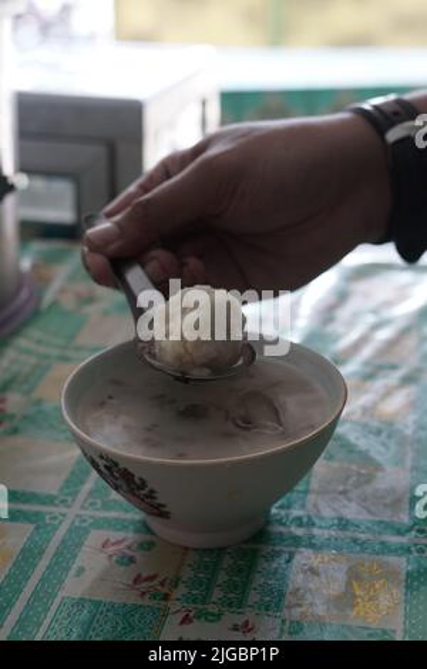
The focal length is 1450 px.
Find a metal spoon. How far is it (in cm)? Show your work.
Location: (131, 292)
Edge pixels: (83, 219), (217, 380)
Size in pixels = √((217 − 83)² + (380 − 219)²) = 209 px
Real size ≈ 12.5 cm
Depth = focal length × real size ÷ size in pixels = 1450 × 12.5 ÷ 209 = 86.7 cm
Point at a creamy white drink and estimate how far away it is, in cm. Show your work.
Location: (207, 413)
Edge pixels: (81, 419), (329, 407)
Size in pixels = √((329 − 81)² + (419 − 407)²) = 248 px
Real size ≈ 12.6 cm
Depth = focal length × real size ÷ size in pixels = 1450 × 12.6 ÷ 248 = 73.7 cm
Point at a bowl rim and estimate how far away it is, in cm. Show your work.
Location: (207, 460)
Edge pixels: (67, 420), (340, 412)
Size in pixels = √((340 − 67)² + (420 − 412)²) = 273 px
Real size ≈ 12.7 cm
Depth = focal length × real size ÷ size in pixels = 1450 × 12.7 ÷ 273 = 67.5 cm
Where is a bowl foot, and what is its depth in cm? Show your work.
Location: (204, 537)
Edge pixels: (154, 533), (264, 524)
Size in pixels = √((264 − 154)² + (533 − 524)²) = 110 px
Real size ≈ 5.4 cm
Depth = focal length × real size ÷ size in pixels = 1450 × 5.4 ÷ 110 = 71.2 cm
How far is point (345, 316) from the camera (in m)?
0.991
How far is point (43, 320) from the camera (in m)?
0.993
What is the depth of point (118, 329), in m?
0.977
